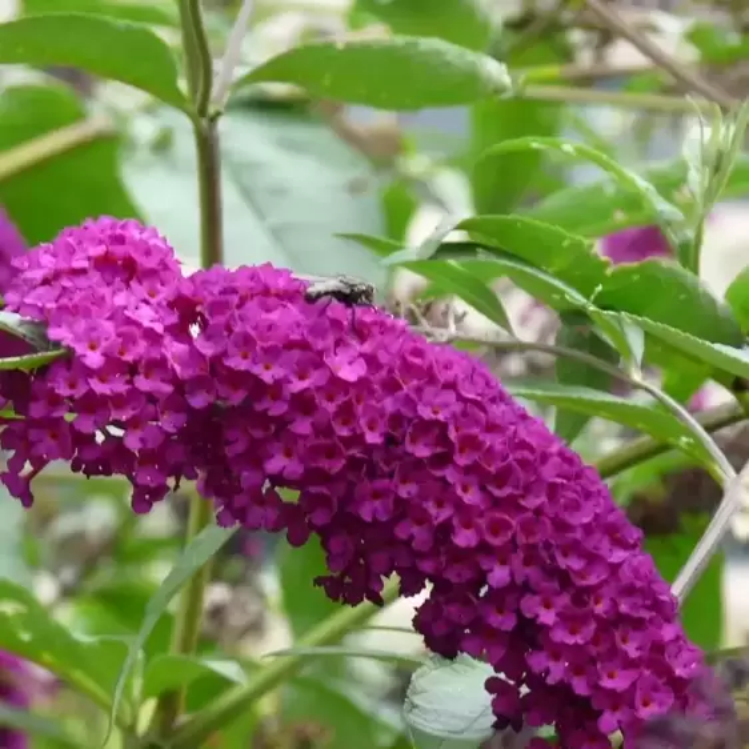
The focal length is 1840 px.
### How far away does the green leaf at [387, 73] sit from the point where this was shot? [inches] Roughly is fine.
11 inches

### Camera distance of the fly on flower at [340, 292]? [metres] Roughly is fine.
0.23 metres

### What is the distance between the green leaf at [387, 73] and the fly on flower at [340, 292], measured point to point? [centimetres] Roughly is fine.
6 centimetres

